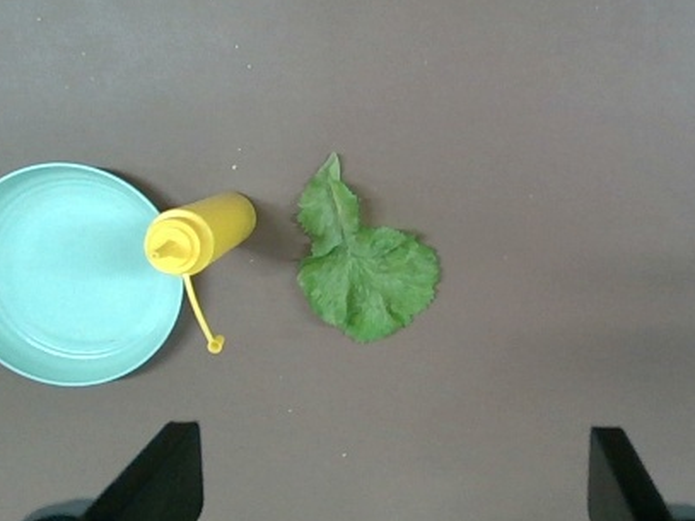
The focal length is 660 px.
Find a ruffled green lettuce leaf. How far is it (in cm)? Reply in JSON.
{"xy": [359, 270], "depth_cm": 59.6}
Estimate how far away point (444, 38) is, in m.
0.585
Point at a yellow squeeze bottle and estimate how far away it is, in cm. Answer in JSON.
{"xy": [202, 233], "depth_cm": 45.5}
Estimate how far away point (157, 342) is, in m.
0.582
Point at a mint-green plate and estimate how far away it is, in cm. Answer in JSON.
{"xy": [67, 274], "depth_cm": 58.7}
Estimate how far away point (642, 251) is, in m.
0.619
